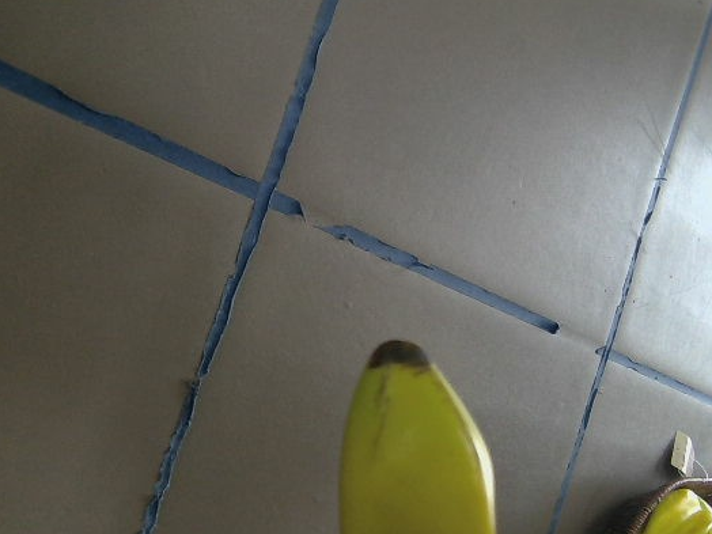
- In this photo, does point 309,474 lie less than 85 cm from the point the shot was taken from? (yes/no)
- Yes
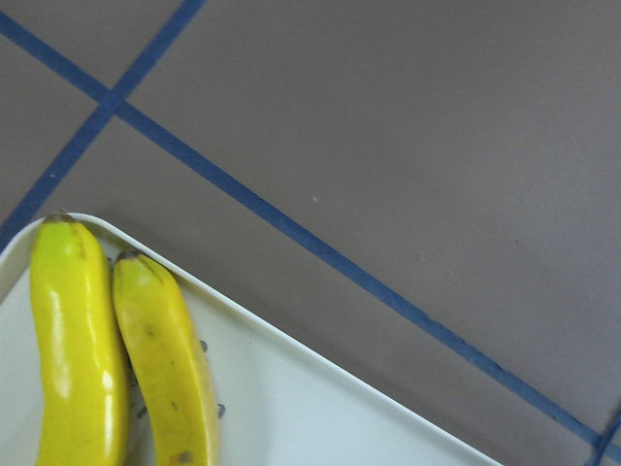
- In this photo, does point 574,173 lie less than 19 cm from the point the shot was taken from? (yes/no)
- No
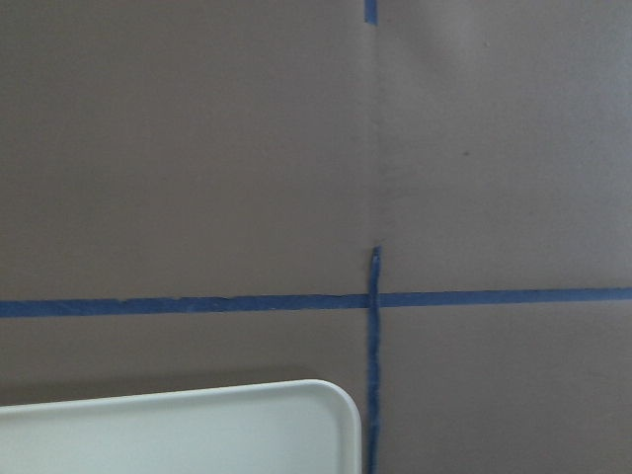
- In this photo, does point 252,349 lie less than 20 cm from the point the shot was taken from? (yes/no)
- No
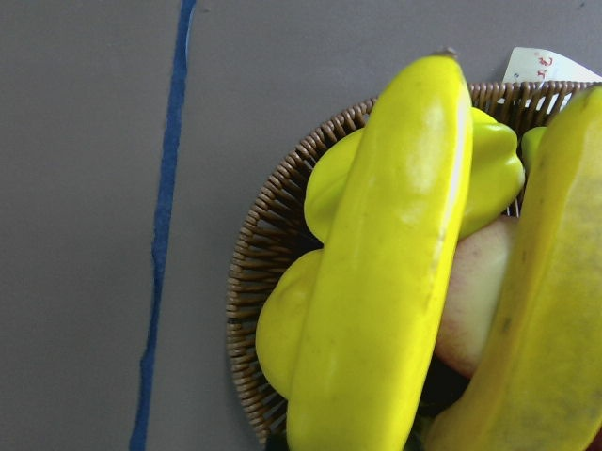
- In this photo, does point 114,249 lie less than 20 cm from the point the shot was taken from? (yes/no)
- No
